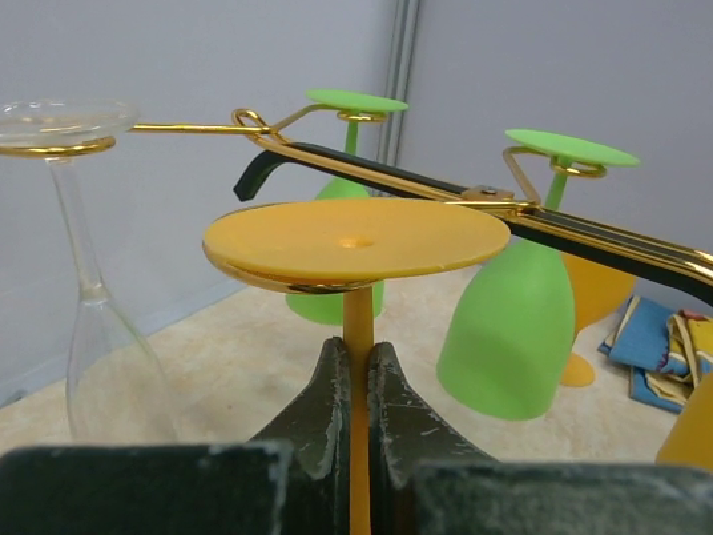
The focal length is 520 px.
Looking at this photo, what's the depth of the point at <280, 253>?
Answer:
about 11.5 cm
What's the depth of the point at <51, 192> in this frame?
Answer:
about 46.7 cm
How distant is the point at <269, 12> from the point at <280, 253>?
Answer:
about 58.5 cm
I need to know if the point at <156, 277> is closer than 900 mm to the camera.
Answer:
yes
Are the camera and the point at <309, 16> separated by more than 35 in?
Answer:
no
